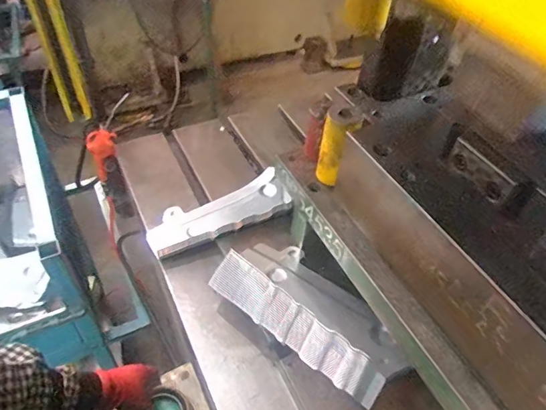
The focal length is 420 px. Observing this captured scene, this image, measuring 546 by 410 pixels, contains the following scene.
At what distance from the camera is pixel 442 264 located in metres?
0.47

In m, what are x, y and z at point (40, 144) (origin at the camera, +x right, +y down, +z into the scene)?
(-1.179, -0.307, 2.144)

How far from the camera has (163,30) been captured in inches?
98.92

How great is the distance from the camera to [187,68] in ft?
9.15

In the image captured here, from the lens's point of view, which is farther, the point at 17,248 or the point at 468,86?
the point at 17,248

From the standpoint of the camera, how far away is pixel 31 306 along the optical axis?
3.635 feet

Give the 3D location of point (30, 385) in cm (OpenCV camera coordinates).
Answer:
(-24.8, 18.4, 43.2)

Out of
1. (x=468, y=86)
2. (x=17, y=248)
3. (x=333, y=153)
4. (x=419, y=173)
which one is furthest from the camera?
(x=17, y=248)

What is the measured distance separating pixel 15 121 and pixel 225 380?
1.02 m

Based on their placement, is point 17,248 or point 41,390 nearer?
point 41,390

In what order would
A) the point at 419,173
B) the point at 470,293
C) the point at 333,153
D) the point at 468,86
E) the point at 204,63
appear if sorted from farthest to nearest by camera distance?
the point at 204,63 > the point at 333,153 > the point at 419,173 > the point at 470,293 > the point at 468,86

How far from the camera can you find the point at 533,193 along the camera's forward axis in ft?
1.28

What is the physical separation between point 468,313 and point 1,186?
4.557ft

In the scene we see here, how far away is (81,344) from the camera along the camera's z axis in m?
1.08

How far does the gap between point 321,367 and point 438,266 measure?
0.670 ft

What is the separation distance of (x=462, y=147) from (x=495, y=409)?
0.889 ft

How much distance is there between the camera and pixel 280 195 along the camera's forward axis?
86.8cm

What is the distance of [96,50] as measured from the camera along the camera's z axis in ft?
8.52

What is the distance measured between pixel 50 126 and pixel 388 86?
7.869 ft

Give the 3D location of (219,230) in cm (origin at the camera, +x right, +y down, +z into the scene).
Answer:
(-9.7, 4.6, 76.3)

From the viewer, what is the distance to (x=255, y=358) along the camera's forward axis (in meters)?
0.65

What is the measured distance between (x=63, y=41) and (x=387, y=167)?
718 mm
